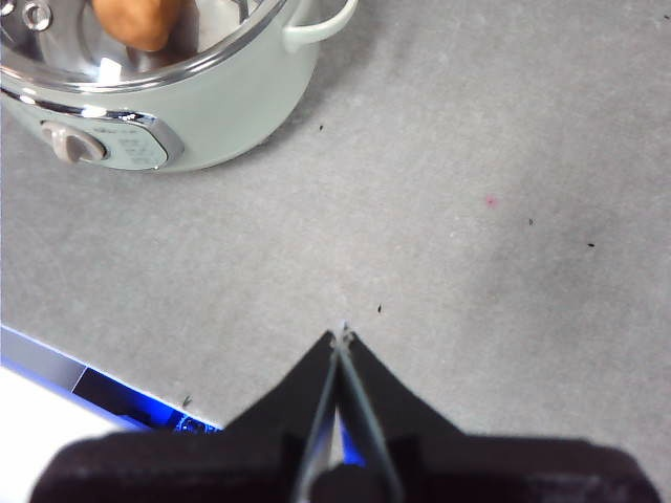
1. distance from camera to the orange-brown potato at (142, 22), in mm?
approximately 318 millimetres
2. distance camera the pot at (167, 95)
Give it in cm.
approximately 28 centimetres
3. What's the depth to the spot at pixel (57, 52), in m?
approximately 0.33 metres
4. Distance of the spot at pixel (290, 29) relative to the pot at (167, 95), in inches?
approximately 3 inches
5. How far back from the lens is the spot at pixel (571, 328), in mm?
approximately 385 millimetres
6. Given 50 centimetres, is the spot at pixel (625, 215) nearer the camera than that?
yes
